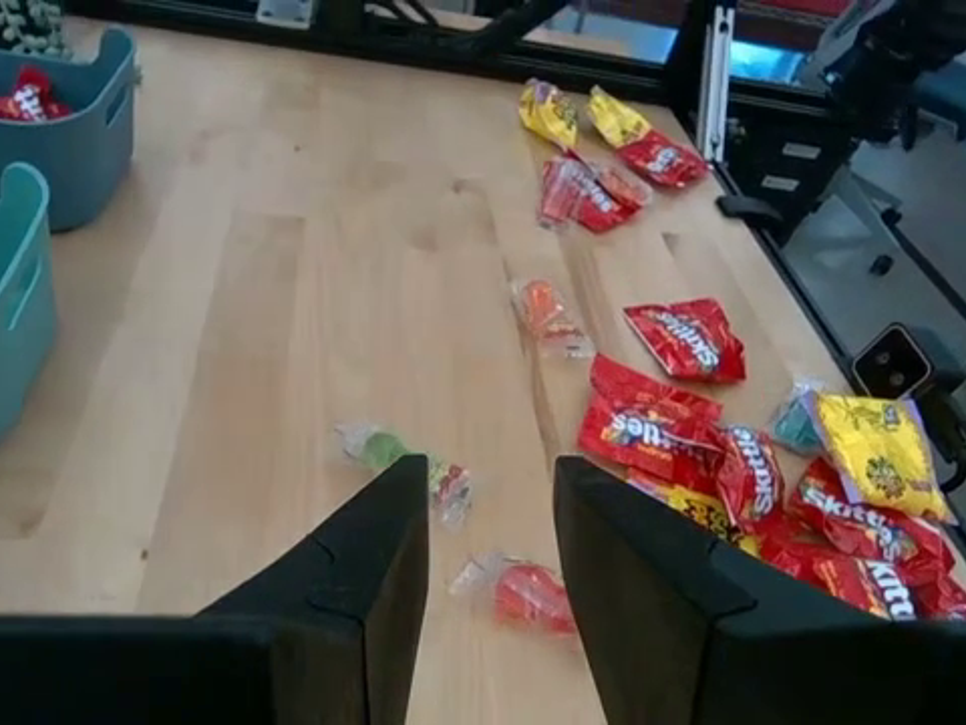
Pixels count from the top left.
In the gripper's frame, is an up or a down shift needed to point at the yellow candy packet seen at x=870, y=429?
Down.
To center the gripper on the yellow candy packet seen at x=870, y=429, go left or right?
Right.
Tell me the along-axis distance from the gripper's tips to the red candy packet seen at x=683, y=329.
314 mm.
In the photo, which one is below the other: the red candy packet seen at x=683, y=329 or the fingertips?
The fingertips.
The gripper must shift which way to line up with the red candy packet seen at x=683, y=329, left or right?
Right.
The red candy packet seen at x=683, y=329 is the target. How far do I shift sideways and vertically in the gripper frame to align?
Right 145 mm and down 66 mm.
